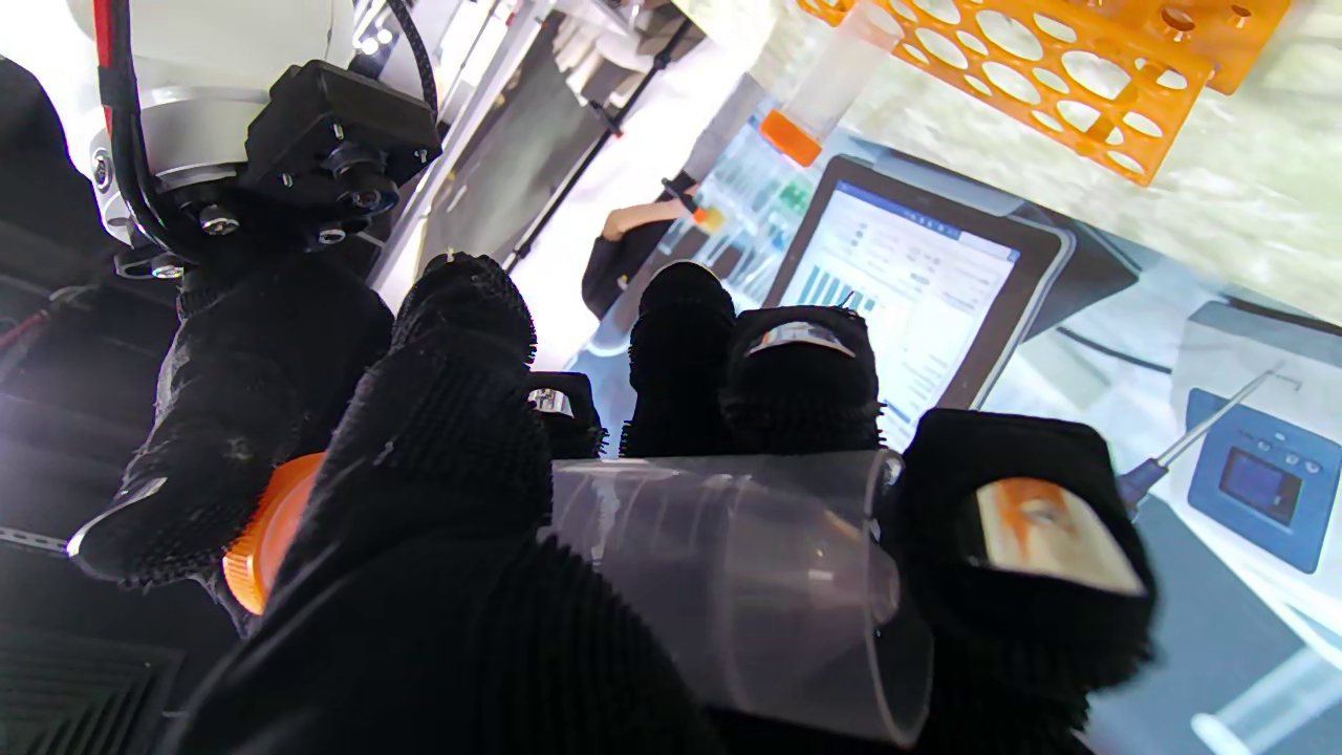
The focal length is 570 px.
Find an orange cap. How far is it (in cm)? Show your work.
Position in the image: (784, 134)
Opposite edges: (764, 118), (814, 158)
Apparent span = sqrt((814 - 764)^2 + (158 - 118)^2) = 64 px
Actual span ≈ 3.2 cm
Depth = focal length * actual span / apparent span = 570 * 3.2 / 64 = 28.5 cm
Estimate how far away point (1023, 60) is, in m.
0.224
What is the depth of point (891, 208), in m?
0.824
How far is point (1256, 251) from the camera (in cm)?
32.8
